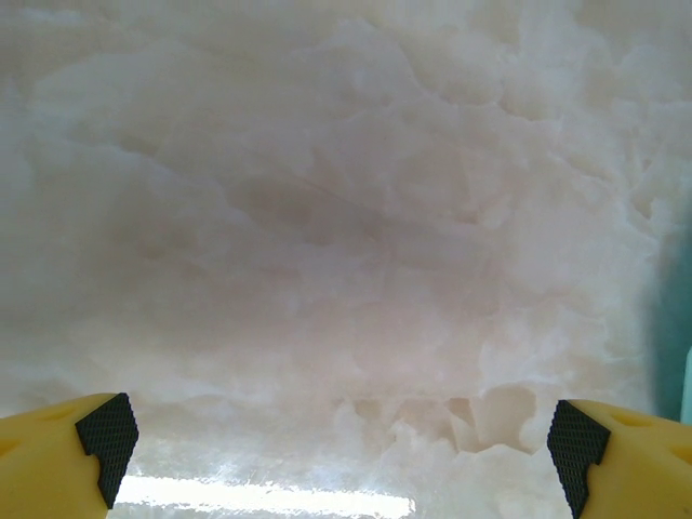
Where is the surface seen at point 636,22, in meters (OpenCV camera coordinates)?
(0.122, -0.099, 0.173)

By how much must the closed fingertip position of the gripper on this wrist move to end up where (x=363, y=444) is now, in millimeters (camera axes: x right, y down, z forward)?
(8, 28, 52)

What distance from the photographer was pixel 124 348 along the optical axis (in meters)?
0.123

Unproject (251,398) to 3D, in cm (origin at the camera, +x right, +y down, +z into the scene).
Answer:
(-2.8, 4.3, 13.4)

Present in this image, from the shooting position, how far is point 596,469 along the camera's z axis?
3.11 inches

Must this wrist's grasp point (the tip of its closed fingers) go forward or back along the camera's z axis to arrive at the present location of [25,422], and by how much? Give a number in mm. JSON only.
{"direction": "back", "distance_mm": 17}

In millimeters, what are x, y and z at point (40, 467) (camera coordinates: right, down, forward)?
(-48, 33, 67)

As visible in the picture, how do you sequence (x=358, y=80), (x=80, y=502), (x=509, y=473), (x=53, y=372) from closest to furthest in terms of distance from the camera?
1. (x=80, y=502)
2. (x=53, y=372)
3. (x=358, y=80)
4. (x=509, y=473)

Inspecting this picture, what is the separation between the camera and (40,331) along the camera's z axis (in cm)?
11.6

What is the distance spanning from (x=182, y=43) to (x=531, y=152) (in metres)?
0.127

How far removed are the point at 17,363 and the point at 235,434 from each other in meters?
0.064

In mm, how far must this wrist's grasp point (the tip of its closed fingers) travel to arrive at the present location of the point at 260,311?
51

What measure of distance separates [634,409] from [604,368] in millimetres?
27

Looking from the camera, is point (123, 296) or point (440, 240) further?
point (440, 240)

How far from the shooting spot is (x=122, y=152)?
0.394ft

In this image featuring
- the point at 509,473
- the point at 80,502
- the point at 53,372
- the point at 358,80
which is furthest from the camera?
the point at 509,473

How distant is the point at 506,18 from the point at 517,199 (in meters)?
0.066

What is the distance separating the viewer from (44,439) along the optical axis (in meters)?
0.070

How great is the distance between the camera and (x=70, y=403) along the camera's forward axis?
0.085 metres

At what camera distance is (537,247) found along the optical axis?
6.44 inches

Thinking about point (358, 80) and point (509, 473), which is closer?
point (358, 80)

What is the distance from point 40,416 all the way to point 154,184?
0.223 feet

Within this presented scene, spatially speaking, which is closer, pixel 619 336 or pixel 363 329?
pixel 363 329

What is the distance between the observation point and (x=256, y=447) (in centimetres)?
13.5

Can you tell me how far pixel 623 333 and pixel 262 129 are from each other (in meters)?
0.168

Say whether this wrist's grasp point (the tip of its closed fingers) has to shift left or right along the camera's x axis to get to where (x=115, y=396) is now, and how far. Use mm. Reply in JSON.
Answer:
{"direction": "left", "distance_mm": 47}

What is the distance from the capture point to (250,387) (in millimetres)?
134
